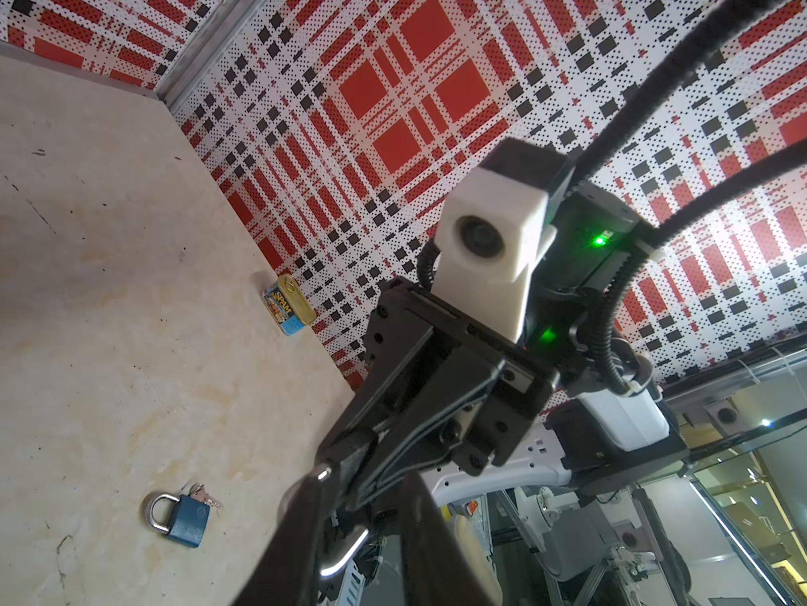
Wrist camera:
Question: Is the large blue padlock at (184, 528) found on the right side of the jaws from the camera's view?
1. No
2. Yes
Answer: 1. No

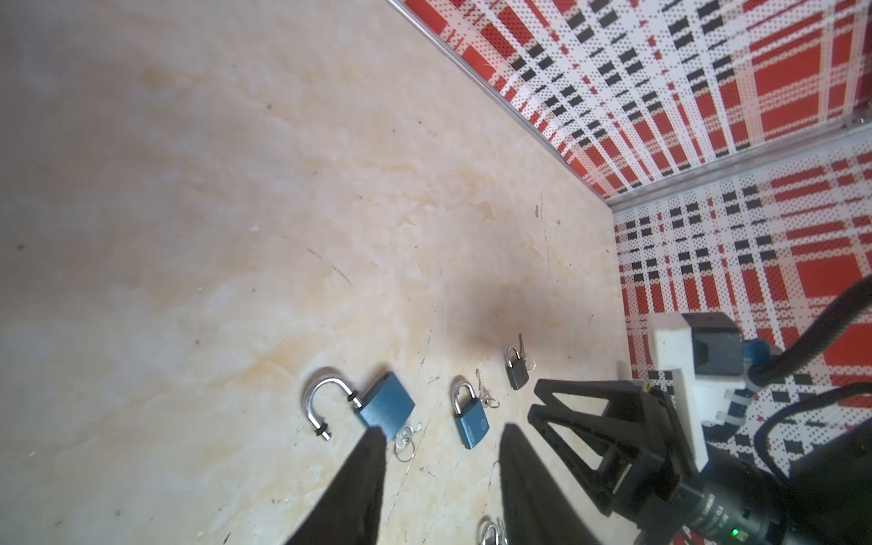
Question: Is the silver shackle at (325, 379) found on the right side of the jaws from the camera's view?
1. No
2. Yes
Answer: 1. No

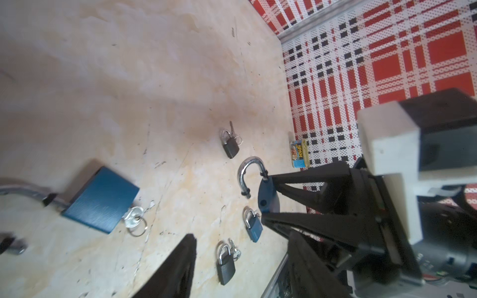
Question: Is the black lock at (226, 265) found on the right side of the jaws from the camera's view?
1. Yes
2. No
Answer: 2. No

